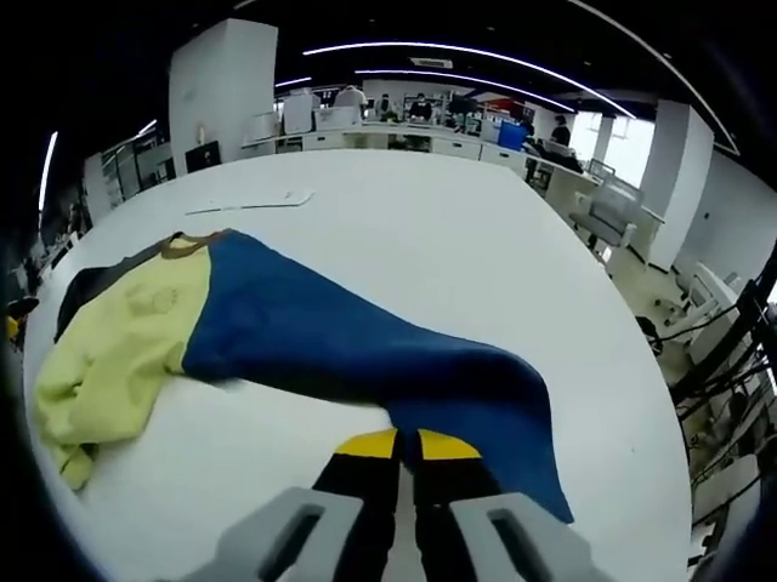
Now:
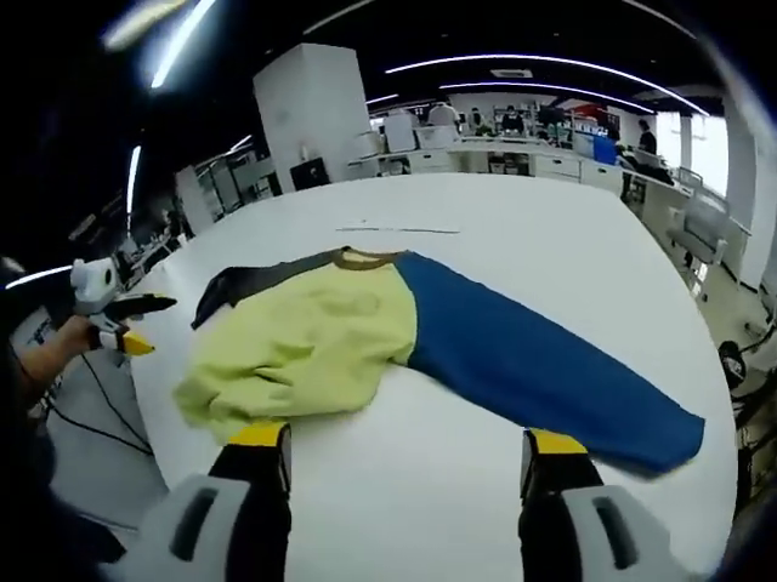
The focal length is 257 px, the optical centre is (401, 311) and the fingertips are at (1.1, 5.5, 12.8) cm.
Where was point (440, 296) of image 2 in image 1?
[241, 280]
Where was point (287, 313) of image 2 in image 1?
[107, 318]
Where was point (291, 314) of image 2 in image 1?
[109, 320]
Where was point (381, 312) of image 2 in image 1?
[175, 307]
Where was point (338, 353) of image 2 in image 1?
[114, 365]
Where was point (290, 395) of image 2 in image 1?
[75, 421]
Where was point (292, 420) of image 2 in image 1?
[95, 447]
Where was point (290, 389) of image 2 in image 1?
[76, 414]
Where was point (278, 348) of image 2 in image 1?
[90, 361]
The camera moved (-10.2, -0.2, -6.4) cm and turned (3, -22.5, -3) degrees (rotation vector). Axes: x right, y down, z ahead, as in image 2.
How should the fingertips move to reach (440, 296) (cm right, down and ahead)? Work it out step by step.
Match in image 1: (241, 280)
Lens distortion: too large to triangulate
Depth ≈ 29.5 cm
Right of the camera = (x - centre x) · depth / focal length = (440 - 401) · 29.5 / 257 = 4.5 cm
Down from the camera = (y - centre y) · depth / focal length = (296 - 311) · 29.5 / 257 = -1.7 cm
Offset = (right, down, depth) - fingertips = (4.5, -1.7, 29.5) - (1.1, 5.5, 12.8) = (3.4, -7.2, 16.7) cm
Would the fingertips close on that exact spot? no
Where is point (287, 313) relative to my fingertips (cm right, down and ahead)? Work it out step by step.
Match in image 1: (107, 318)
Lens distortion: too large to triangulate
Depth ≈ 31.0 cm
Right of the camera ≈ -14.8 cm
Down from the camera ≈ 0.3 cm
Offset = (right, down, depth) - fingertips = (-14.8, 0.3, 31.0) - (1.1, 5.5, 12.8) = (-15.9, -5.2, 18.2) cm
Would the fingertips close on that exact spot? no
